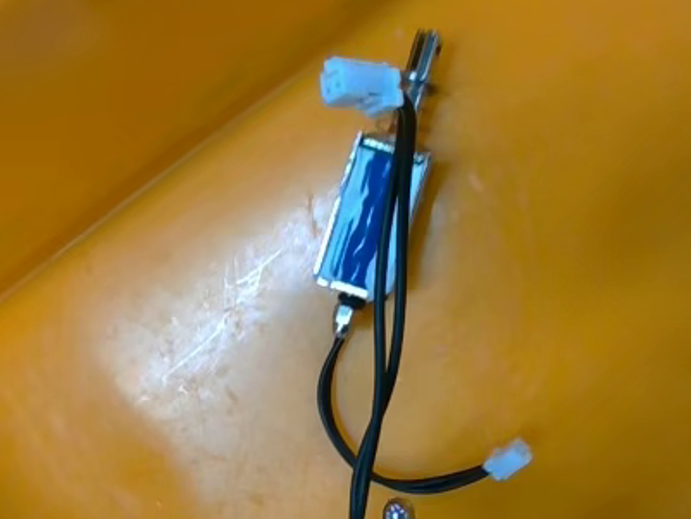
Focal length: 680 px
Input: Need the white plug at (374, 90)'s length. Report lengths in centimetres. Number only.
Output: 1.6
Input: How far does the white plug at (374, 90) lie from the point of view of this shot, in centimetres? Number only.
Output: 13.1
